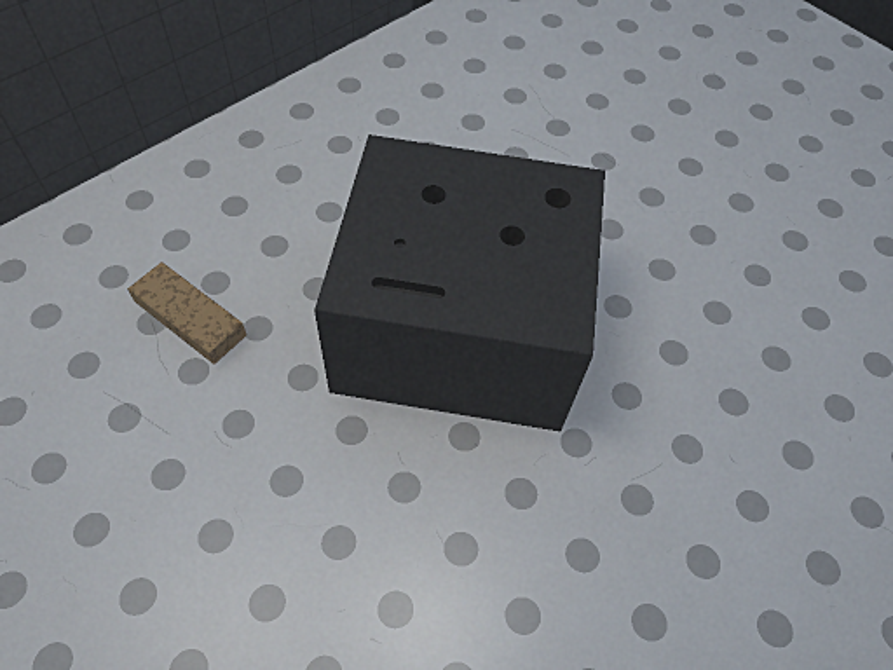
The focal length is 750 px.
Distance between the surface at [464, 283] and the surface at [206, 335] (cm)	14.2 centimeters
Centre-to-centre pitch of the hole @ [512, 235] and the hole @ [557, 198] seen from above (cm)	3.3 centimeters
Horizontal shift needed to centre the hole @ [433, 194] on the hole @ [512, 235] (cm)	4.4 centimeters
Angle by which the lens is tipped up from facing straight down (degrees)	32 deg
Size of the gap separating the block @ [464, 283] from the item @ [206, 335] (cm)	5.1 centimeters
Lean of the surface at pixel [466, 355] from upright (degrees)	0 deg
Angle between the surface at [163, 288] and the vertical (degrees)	90 deg
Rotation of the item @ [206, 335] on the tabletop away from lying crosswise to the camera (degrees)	38 deg
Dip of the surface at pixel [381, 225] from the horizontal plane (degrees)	0 deg
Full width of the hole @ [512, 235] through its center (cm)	1.2 centimeters
